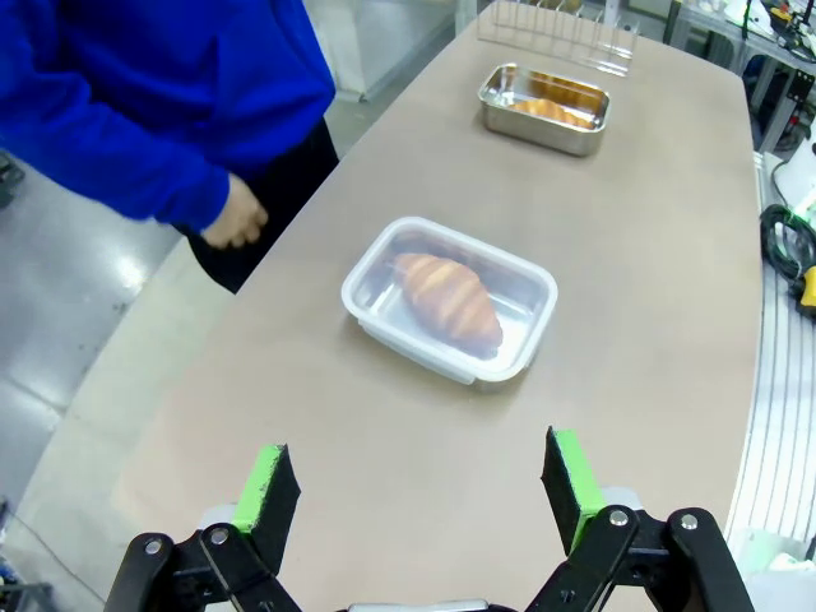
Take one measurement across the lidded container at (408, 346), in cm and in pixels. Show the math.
True size ≈ 19.9 cm
Edges: (356, 263), (540, 341)
Size in pixels = sqrt((540 - 356)^2 + (341 - 263)^2) = 200 px
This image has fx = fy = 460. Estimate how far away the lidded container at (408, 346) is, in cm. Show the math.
Depth = focal length * true size / size in pixels = 460 * 19.9 / 200 = 45.8 cm
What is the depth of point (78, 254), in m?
1.843
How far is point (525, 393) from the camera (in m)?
0.441
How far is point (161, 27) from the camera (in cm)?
37.8
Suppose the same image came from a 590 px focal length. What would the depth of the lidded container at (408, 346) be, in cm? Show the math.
Depth = focal length * true size / size in pixels = 590 * 19.9 / 200 = 58.7 cm
